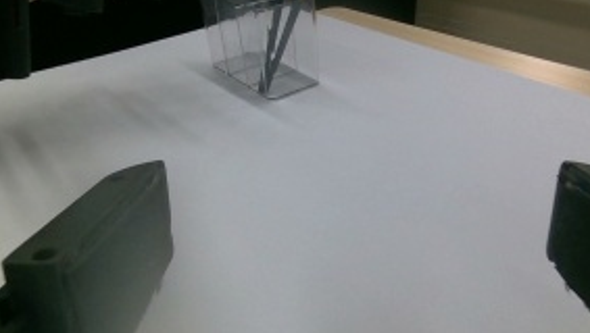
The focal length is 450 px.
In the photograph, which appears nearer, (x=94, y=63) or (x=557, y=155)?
(x=557, y=155)

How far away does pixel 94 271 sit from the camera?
0.070 m

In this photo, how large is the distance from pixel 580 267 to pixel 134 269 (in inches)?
3.10

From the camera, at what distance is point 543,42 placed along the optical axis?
1447mm

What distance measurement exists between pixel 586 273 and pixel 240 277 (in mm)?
197

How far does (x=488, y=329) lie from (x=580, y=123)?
221 millimetres

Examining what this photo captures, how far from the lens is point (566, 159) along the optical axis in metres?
0.309

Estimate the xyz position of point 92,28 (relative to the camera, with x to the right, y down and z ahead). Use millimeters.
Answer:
(-361, -249, 822)

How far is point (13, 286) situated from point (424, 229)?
0.234 m

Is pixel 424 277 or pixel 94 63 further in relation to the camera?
pixel 94 63

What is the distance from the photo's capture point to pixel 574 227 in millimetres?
77

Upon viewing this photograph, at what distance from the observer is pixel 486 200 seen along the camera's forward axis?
0.282m

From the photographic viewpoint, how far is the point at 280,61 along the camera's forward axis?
0.419 meters

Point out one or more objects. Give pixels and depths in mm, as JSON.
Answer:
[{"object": "holder", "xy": [257, 34], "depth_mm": 401}]

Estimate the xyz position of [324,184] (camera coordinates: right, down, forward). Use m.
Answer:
(0.021, 0.012, 0.313)

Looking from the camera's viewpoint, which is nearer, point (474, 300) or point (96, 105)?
point (474, 300)

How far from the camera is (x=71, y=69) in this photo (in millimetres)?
547

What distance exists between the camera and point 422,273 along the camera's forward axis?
0.787ft
